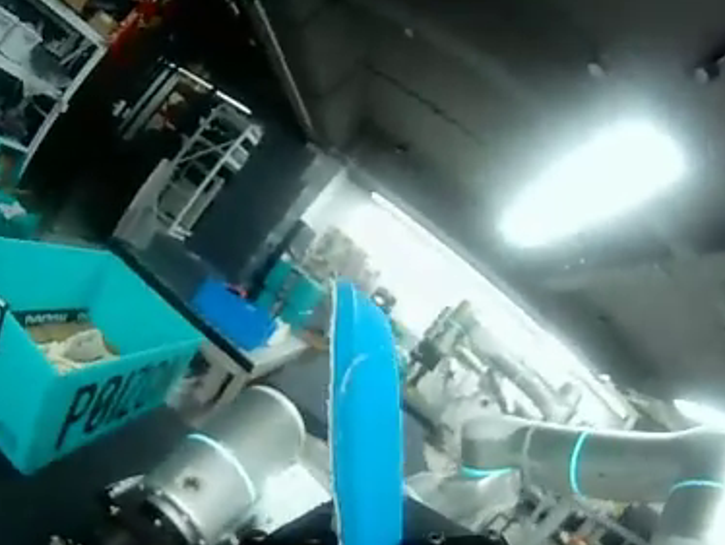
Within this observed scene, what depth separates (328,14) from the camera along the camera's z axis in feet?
11.474

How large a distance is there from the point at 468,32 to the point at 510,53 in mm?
358

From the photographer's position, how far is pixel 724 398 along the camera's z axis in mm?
3163

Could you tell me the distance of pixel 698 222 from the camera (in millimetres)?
2236

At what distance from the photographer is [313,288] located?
6.644 feet

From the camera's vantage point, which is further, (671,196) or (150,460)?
(671,196)

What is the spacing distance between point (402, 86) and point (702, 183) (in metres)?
3.064

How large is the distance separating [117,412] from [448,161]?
479.5 centimetres

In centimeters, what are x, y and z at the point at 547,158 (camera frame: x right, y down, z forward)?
(161.8, -108.2, 331.6)

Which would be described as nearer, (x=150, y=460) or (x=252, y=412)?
(x=252, y=412)

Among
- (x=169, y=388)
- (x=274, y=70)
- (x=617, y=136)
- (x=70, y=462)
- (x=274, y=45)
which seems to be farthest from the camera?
(x=274, y=70)

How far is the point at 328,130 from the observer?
5692 mm

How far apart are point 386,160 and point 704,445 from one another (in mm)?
6052

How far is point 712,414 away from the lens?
9.219 ft

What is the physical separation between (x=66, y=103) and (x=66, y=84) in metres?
0.154

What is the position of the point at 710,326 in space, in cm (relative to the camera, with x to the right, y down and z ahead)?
(323.7, 31.7, 279.1)

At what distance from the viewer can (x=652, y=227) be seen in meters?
2.742

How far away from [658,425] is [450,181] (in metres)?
4.581

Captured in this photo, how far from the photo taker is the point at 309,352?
2.104 meters

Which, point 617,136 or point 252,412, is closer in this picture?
point 252,412

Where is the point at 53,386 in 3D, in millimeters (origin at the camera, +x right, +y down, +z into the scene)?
(-316, 98, 318)

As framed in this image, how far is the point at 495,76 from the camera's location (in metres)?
2.865

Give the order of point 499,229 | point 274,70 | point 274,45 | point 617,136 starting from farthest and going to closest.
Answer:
point 499,229 > point 274,70 > point 274,45 > point 617,136
